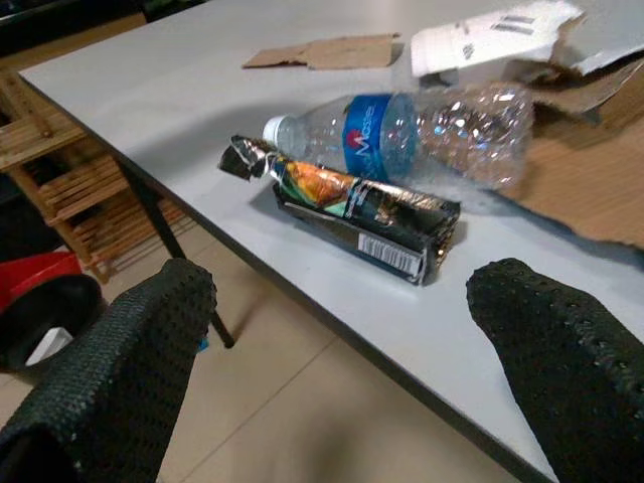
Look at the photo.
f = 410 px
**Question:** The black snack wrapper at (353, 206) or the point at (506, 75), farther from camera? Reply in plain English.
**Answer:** When the black snack wrapper at (353, 206) and the point at (506, 75) are compared by camera distance, the farther is the point at (506, 75).

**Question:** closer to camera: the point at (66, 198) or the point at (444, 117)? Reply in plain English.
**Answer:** Between the point at (66, 198) and the point at (444, 117), the lens is nearest to the point at (444, 117).

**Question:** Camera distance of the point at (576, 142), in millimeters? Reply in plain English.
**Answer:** The distance from the camera to the point at (576, 142) is 225 millimetres.

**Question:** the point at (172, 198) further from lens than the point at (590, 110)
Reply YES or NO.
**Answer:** YES

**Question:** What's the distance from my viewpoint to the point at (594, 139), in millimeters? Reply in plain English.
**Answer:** Measured from the camera, the point at (594, 139) is 224 millimetres away.

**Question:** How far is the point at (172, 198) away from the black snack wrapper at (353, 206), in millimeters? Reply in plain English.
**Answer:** As the crow flies, the point at (172, 198) to the black snack wrapper at (353, 206) is 157 millimetres.

